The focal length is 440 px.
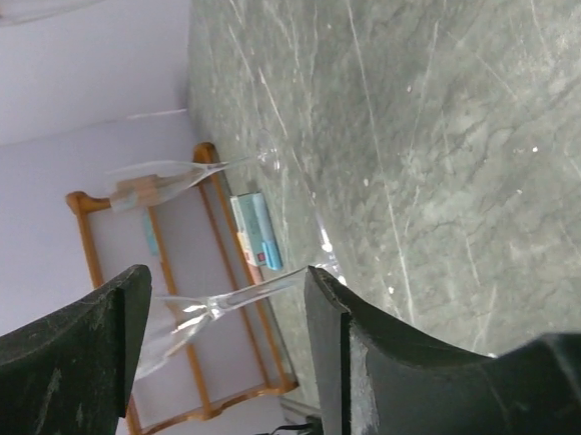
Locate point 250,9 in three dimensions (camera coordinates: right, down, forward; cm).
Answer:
(-4.7, -24.3, 50.1)

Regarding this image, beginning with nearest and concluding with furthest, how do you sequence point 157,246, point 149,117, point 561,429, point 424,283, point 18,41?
point 561,429 < point 424,283 < point 18,41 < point 157,246 < point 149,117

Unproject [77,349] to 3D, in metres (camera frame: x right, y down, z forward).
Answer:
(-0.040, 0.025, 0.077)

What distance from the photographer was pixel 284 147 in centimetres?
51.9

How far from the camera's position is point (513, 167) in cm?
23.6

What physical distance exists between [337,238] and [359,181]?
0.092 m

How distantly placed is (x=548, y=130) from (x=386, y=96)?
0.124 meters

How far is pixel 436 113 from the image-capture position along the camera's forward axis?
27.5 centimetres

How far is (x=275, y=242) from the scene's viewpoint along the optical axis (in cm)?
65.1

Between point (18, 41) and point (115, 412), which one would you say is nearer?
point (115, 412)

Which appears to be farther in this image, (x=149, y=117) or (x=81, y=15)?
(x=149, y=117)

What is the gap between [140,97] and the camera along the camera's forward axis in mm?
968

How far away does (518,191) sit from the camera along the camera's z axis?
23.7 cm

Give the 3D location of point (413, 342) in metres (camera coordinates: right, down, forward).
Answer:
(0.021, 0.022, 0.078)

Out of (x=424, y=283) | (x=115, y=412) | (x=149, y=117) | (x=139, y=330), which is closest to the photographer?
(x=115, y=412)

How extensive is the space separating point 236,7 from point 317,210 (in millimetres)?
281

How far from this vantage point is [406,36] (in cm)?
28.1

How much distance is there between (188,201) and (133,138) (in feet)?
0.710

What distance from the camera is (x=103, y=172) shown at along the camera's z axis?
97.5 cm

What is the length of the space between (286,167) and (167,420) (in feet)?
1.896

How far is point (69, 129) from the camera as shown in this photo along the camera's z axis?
0.975 m

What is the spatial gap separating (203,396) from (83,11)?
0.746 m

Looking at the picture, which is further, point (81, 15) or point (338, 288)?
point (81, 15)
